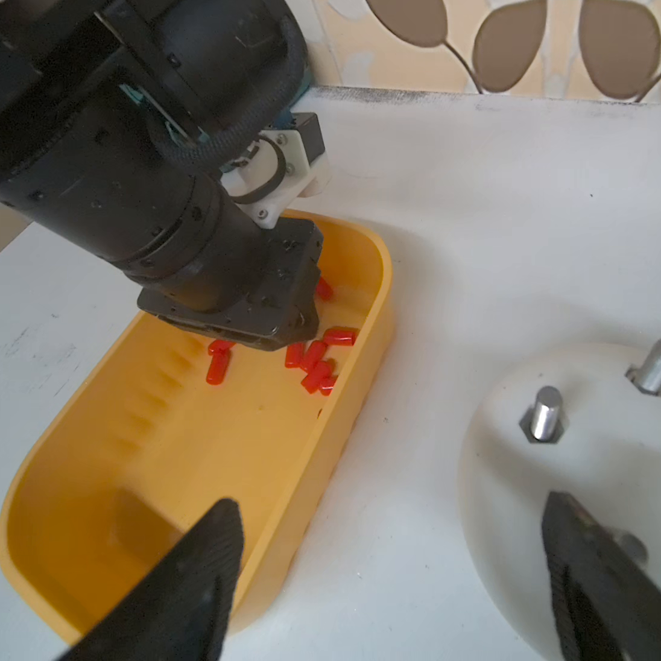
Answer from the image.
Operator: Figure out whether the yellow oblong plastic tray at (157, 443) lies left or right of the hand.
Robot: left
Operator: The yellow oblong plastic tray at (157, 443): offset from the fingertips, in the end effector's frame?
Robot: 6.8 inches left, 5.5 inches down, 6.2 inches forward
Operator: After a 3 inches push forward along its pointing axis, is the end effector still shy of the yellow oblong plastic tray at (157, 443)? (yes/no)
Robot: yes
